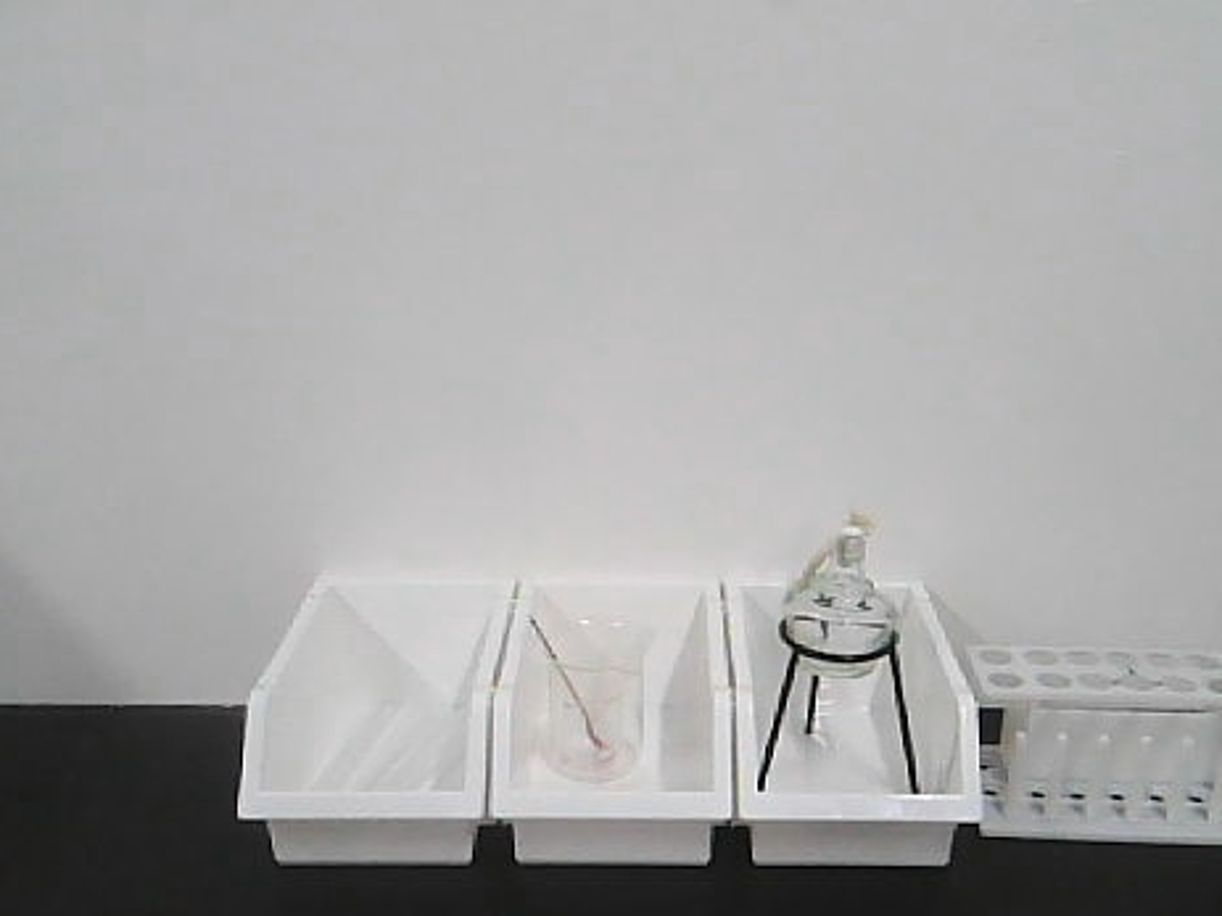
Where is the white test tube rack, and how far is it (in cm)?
(1112, 743), 92.5 cm
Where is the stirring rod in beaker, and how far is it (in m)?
(584, 711), 0.988 m
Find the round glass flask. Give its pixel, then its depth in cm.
(843, 621), 90.6 cm
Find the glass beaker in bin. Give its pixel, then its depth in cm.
(595, 658), 101.5 cm
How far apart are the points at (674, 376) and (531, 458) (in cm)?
12.2
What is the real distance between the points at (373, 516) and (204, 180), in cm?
26.1
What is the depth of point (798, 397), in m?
0.944
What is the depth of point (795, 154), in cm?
87.8
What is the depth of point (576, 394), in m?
0.948
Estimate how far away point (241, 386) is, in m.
0.948
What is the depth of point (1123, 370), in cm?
93.9
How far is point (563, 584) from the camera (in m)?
1.004
